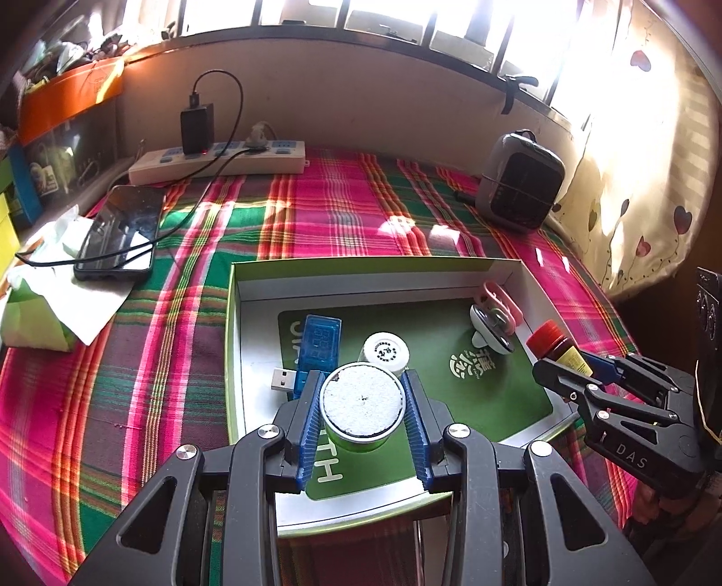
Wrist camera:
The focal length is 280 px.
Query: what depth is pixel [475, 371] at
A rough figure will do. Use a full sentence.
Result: By my estimate, pixel [475, 371] is 18 cm from the camera.
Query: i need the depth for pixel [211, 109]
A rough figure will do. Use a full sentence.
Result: Pixel [211, 109] lies at roughly 26 cm from the camera.
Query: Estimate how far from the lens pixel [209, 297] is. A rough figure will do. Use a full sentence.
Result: The distance from the camera to pixel [209, 297] is 18 cm.
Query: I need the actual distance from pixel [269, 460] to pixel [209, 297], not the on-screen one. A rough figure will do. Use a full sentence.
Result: The distance from pixel [269, 460] to pixel [209, 297] is 14 cm.
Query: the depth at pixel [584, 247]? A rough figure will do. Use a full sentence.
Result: From the lens, pixel [584, 247] is about 46 cm away.
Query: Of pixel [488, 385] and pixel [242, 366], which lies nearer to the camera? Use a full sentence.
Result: Of pixel [488, 385] and pixel [242, 366], nearest the camera position is pixel [242, 366].
